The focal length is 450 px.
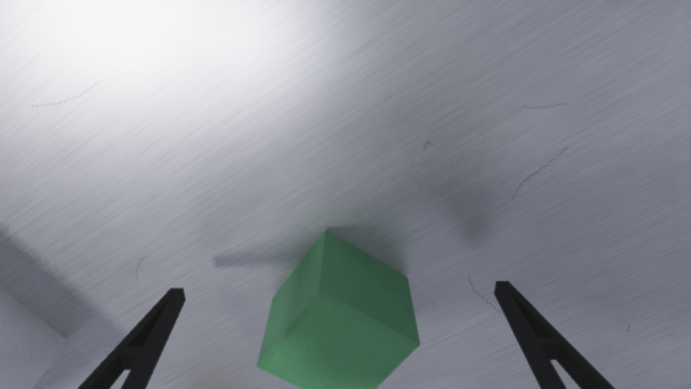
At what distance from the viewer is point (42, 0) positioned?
0.429 ft

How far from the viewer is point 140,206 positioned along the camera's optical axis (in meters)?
0.160

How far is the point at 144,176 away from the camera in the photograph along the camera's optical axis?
0.509 ft

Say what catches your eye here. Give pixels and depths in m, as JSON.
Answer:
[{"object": "block", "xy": [339, 320], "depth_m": 0.134}]

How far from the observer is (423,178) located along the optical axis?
155mm

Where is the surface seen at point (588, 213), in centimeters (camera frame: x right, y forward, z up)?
(8.7, 16.0, -0.7)

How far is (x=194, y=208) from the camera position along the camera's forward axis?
0.527 feet

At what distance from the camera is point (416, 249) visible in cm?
16.7

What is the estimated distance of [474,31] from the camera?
0.438ft

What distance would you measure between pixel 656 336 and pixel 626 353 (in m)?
0.014

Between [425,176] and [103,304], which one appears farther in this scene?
[103,304]

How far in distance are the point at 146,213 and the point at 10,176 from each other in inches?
1.85

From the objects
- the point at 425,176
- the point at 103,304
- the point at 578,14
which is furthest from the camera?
the point at 103,304

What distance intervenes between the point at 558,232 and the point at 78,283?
7.26 inches

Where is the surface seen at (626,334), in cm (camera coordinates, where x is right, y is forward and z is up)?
(11.6, 18.5, -5.8)

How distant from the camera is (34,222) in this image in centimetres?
16.4

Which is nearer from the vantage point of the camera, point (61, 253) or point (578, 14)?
point (578, 14)

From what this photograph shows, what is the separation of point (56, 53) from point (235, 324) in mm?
116
